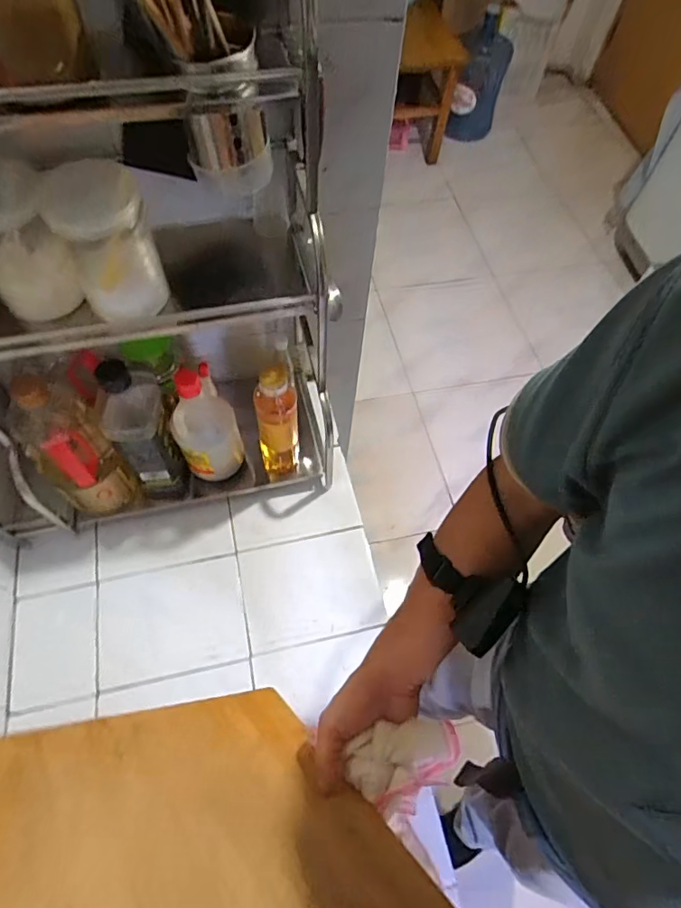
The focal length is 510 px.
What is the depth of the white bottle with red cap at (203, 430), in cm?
70.3
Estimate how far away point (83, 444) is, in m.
0.61
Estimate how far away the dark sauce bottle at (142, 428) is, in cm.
67.3
